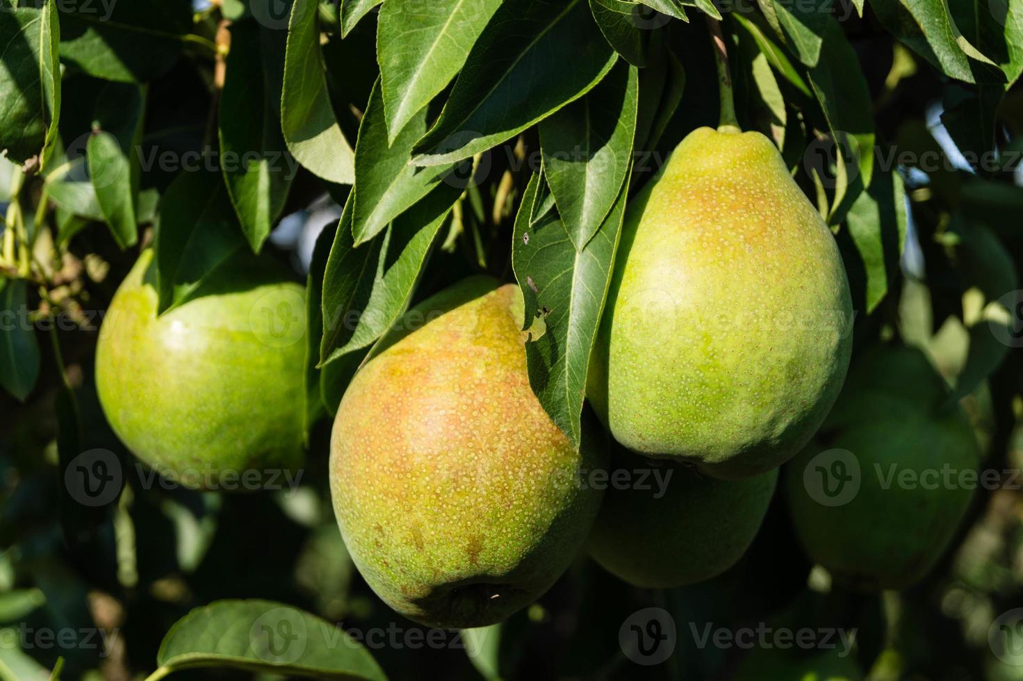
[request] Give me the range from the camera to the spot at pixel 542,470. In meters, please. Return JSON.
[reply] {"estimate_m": 0.435}
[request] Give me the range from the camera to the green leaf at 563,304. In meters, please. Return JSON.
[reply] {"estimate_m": 0.431}
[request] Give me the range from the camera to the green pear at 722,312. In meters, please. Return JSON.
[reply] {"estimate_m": 0.415}
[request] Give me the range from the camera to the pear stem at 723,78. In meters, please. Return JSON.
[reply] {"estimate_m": 0.470}
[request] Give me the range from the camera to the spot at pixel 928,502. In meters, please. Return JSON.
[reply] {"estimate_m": 0.577}
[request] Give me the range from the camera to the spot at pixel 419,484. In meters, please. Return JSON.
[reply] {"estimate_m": 0.431}
